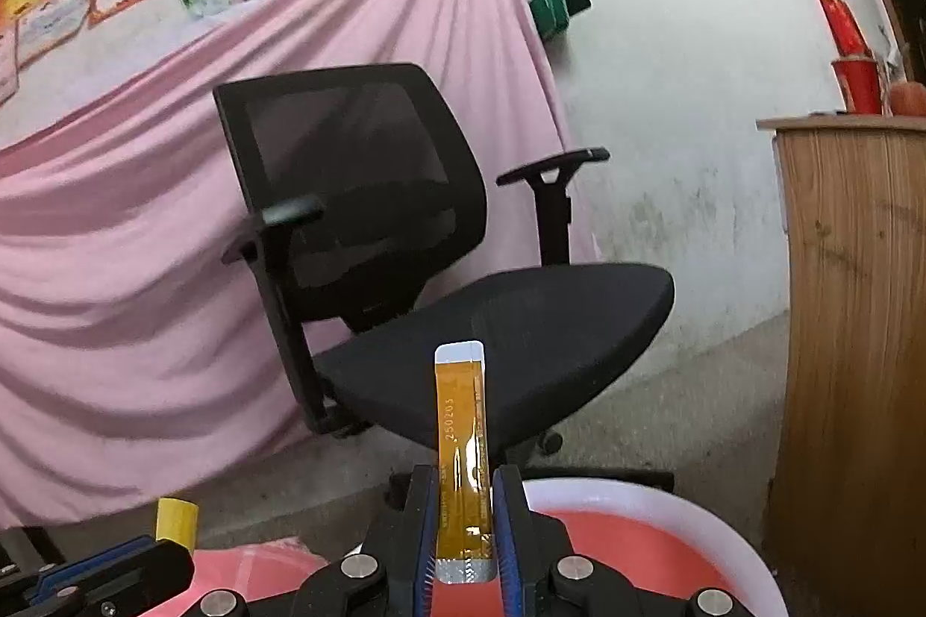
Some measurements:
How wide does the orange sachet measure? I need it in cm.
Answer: ~1.4 cm
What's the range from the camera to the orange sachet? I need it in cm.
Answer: ~12.6 cm
